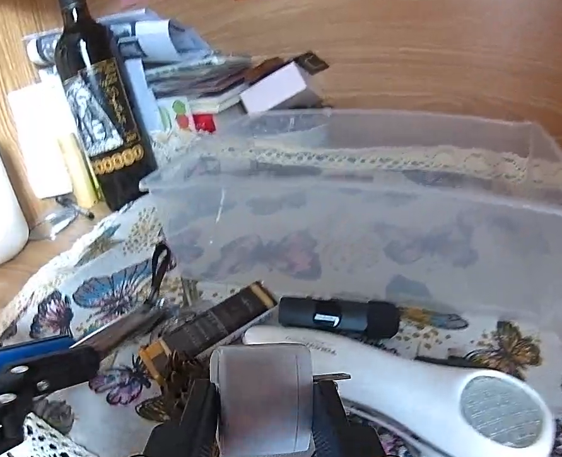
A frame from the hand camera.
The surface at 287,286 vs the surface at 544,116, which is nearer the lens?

The surface at 287,286

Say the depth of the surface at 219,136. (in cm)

Approximately 30.2 centimetres

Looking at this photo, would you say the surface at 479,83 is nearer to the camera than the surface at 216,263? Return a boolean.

False

